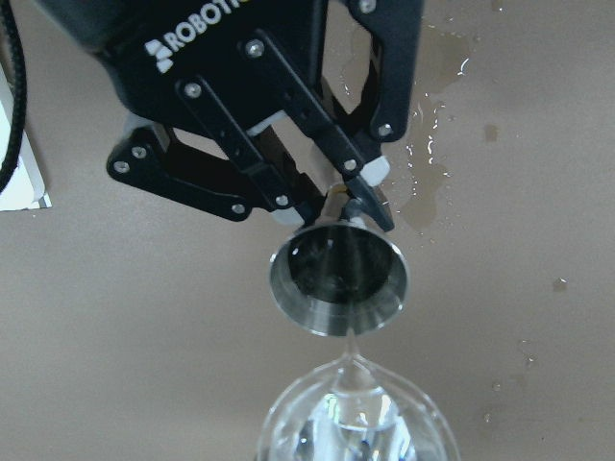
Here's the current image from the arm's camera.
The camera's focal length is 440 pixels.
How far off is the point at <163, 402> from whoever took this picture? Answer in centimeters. About 48.6 centimeters.
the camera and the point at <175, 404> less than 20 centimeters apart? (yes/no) No.
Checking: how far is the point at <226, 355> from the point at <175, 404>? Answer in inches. About 3.8 inches.
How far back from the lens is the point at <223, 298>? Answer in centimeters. About 41.9 centimeters.
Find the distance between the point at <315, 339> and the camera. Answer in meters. About 0.426 meters.
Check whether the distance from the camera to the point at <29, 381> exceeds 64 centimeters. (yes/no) No.
